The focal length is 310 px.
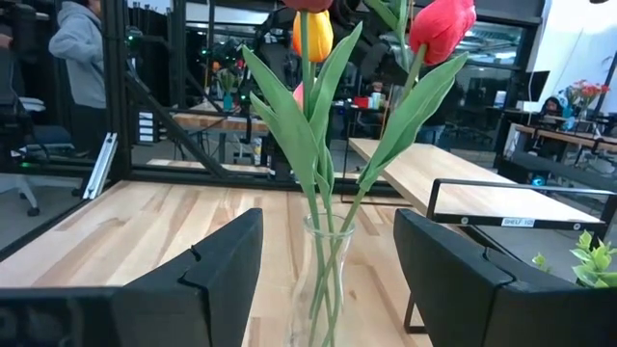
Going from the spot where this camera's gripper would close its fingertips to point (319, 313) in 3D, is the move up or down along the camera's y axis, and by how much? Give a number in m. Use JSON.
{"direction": "down", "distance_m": 0.114}

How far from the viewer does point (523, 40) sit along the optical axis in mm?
4517

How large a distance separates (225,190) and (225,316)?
2.158ft

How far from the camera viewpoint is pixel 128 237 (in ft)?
1.569

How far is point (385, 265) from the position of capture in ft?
1.577

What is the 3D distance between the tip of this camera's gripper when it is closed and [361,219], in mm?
540

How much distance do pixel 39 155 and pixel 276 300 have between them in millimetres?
684

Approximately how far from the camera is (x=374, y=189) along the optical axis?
2.563ft

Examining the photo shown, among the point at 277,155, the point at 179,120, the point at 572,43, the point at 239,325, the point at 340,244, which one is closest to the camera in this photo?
the point at 239,325

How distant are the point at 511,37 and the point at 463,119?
1393mm

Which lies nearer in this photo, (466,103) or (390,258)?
(390,258)

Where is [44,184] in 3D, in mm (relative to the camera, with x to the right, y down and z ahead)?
(-2112, 116, 2497)

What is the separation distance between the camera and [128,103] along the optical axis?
66.5cm

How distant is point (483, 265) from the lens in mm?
66

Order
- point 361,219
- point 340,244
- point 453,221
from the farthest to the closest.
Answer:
point 361,219, point 453,221, point 340,244

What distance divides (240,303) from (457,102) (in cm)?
512.8

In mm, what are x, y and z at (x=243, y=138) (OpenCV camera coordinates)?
(-337, -171, 1671)

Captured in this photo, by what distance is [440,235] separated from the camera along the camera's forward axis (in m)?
0.083

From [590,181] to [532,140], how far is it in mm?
715

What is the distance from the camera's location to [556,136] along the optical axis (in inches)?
111.45

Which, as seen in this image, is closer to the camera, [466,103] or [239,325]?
[239,325]

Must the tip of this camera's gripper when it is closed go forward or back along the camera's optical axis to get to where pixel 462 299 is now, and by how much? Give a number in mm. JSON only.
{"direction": "back", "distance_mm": 40}

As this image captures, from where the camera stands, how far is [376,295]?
0.411m

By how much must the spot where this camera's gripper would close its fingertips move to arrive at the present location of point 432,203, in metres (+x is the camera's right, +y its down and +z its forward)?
(0.114, 0.015, 0.199)

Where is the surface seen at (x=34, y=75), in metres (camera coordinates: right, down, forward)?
(-2.277, -0.790, 2.587)

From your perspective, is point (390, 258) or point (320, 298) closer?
point (320, 298)

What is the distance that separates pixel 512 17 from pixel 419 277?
226.79 inches
